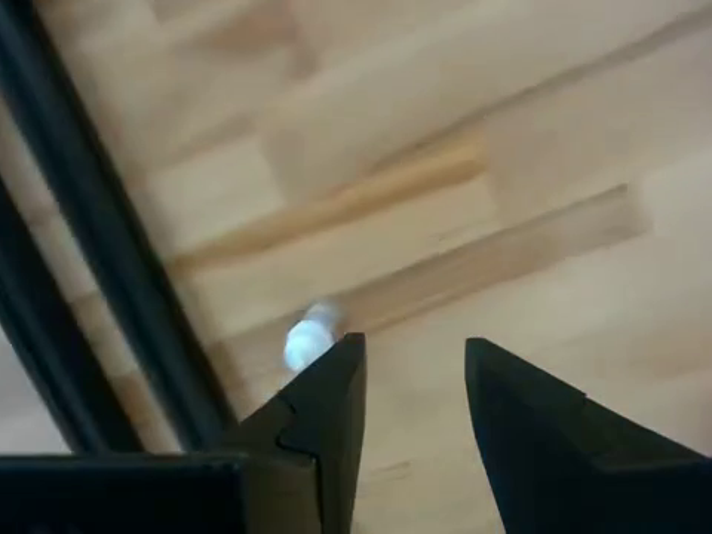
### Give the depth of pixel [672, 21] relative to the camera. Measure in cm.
About 17.6 cm.

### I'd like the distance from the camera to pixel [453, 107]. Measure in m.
About 0.194 m.

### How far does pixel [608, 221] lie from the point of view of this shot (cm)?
About 19.3 cm.

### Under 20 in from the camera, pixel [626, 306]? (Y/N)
Y.

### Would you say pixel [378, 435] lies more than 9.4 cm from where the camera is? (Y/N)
Y.

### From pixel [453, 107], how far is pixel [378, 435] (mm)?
About 151 mm.

